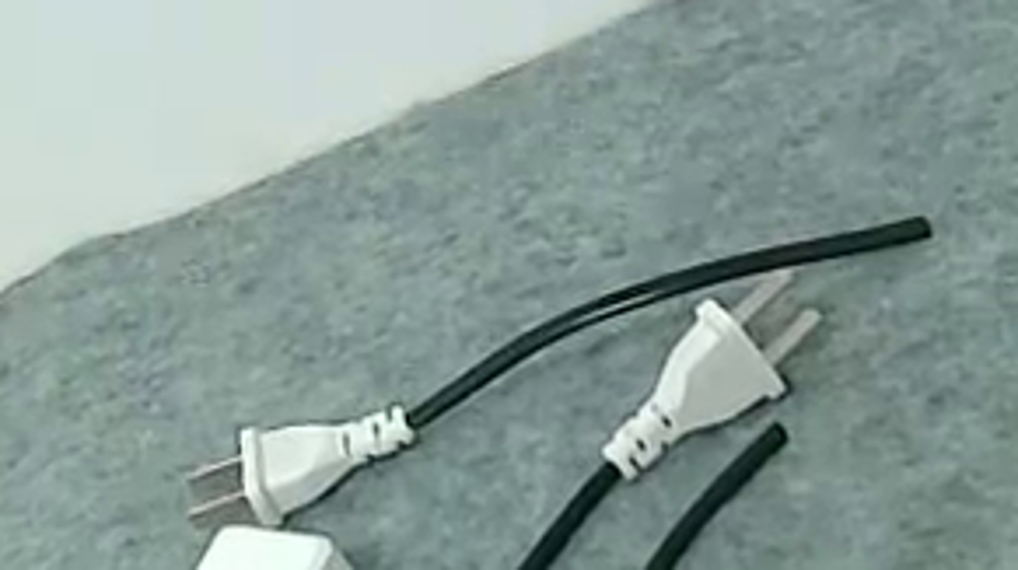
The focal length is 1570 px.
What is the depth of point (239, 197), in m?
0.46
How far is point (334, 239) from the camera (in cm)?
43.1
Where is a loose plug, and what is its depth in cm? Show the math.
Pixel: (704, 361)
Edges: (685, 337), (731, 419)
Span in pixels = √((731 - 685)² + (419 - 337)²) = 94 px
Actual span ≈ 2.0 cm
Depth = focal length · actual span / span in pixels = 1570 · 2.0 / 94 = 33.4 cm
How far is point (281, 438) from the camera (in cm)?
35.9
